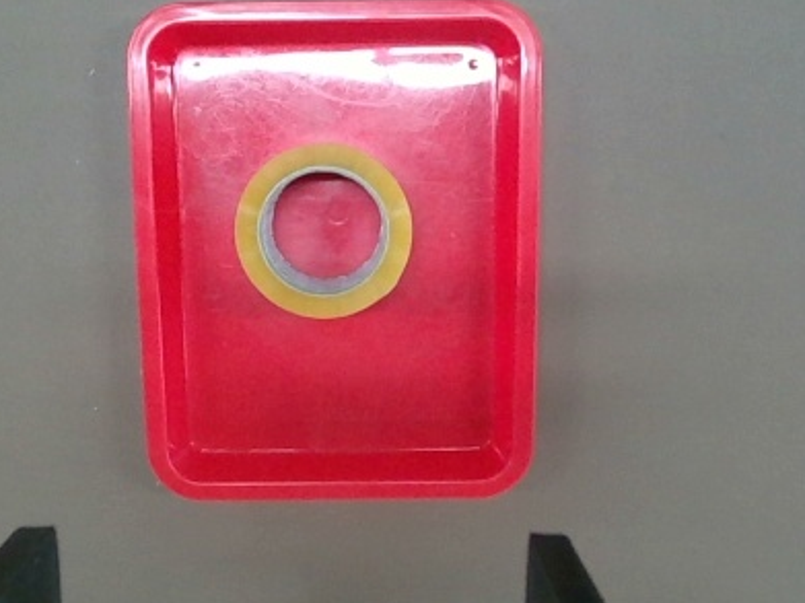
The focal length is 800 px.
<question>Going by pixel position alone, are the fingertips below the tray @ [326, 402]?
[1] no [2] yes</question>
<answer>2</answer>
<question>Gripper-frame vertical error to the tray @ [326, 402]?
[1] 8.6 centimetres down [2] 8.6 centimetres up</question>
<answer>1</answer>
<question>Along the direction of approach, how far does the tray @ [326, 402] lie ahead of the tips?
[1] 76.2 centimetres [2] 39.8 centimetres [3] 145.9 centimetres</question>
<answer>2</answer>
